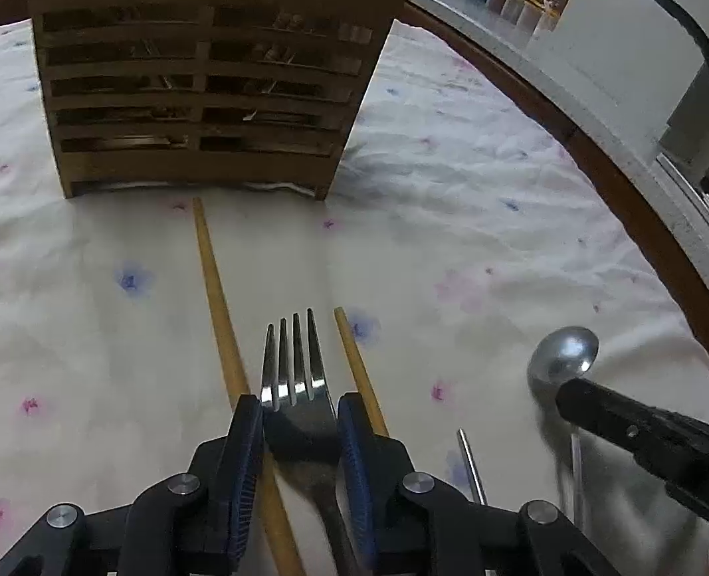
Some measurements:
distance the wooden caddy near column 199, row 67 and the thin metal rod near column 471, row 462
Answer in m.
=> 0.193 meters
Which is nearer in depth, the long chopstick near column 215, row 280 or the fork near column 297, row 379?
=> the fork
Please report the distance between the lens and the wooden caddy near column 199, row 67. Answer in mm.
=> 140 millimeters
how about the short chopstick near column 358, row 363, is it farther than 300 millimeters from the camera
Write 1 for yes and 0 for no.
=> 0
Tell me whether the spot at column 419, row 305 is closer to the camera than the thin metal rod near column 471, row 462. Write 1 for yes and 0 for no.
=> 0
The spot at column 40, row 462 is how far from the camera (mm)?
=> 95 millimeters
